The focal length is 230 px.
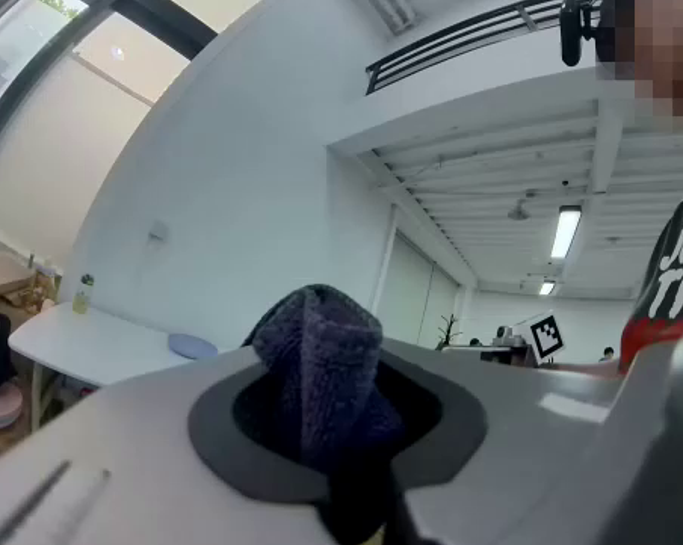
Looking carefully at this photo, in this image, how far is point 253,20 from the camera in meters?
0.967

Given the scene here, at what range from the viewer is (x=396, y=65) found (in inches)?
63.14

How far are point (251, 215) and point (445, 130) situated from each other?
1524 mm

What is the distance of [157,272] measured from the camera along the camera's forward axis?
986mm

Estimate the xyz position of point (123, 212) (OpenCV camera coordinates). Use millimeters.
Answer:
(-1057, -242, 810)

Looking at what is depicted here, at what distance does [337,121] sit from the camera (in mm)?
1609

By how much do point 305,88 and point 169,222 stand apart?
1.425m

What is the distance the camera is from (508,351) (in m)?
0.315

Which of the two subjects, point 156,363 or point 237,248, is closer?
point 156,363

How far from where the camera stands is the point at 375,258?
227.8 cm

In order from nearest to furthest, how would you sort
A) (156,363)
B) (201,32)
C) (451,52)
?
1. (156,363)
2. (201,32)
3. (451,52)

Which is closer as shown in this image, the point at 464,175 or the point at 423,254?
the point at 464,175

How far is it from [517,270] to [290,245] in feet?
13.560

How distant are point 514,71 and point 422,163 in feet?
3.812

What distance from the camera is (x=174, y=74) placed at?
966 millimetres

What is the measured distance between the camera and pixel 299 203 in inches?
61.04

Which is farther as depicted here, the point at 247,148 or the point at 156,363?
the point at 247,148

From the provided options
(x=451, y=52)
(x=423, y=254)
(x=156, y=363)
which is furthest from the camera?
(x=423, y=254)

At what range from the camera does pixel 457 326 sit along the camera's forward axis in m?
4.721

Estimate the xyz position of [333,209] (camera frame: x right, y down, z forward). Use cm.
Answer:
(-6.6, -51.1, 179.1)

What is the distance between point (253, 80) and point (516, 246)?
12.075 feet

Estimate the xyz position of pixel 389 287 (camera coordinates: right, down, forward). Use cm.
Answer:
(57.1, 19.0, 276.5)

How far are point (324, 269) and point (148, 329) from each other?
123.3 centimetres
